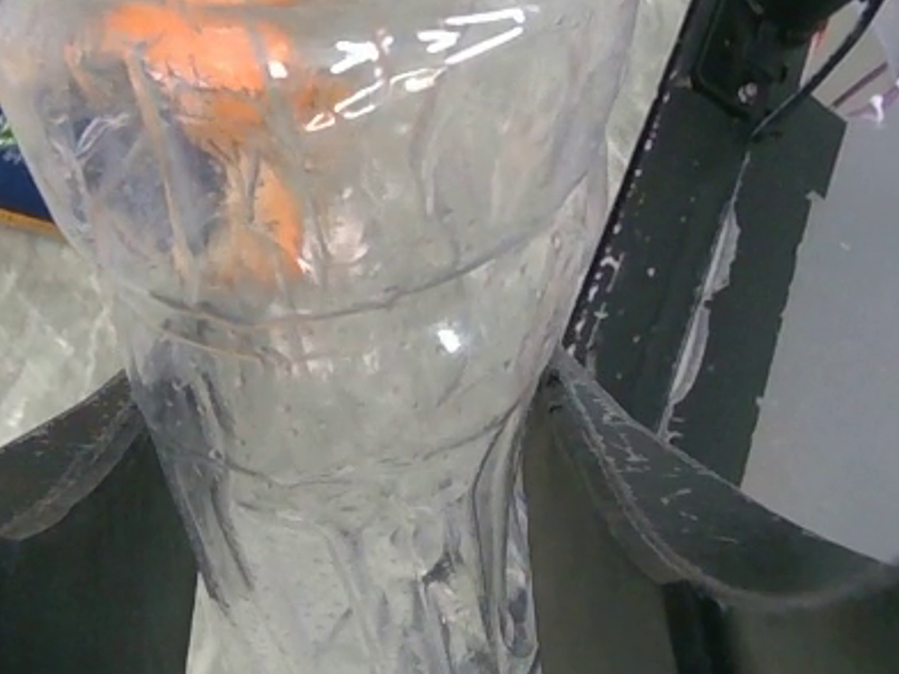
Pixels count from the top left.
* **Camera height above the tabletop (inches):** 17.0
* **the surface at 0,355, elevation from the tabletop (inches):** 0.0
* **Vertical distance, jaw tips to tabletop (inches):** 11.6
